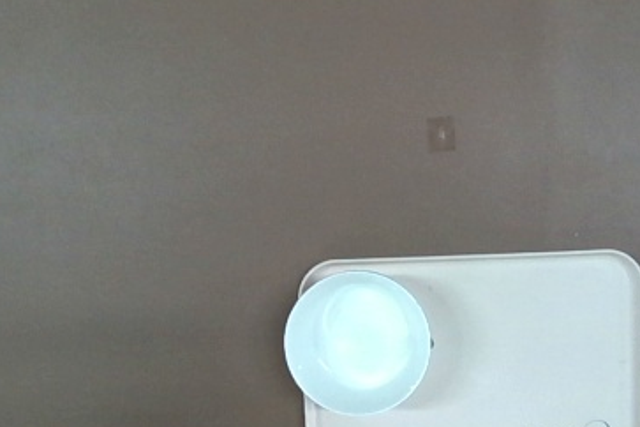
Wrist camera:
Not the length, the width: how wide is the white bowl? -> The white bowl: about 120 mm.
